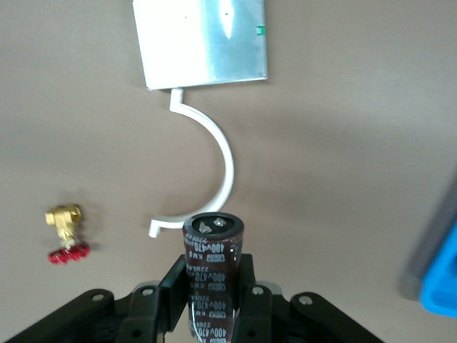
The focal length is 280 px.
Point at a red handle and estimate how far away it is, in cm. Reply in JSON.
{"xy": [68, 254], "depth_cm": 37.4}
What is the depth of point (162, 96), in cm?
34.1
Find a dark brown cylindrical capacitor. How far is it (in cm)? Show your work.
Position in the image: (212, 241)
Opposite edges: (188, 277), (237, 277)
Size in pixels = 237 - 188 = 49 px
Physical size ≈ 2.3 cm
Distance = focal length * physical size / size in pixels = 280 * 2.3 / 49 = 13.1 cm
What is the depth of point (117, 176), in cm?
37.2
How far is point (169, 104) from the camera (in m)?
0.344
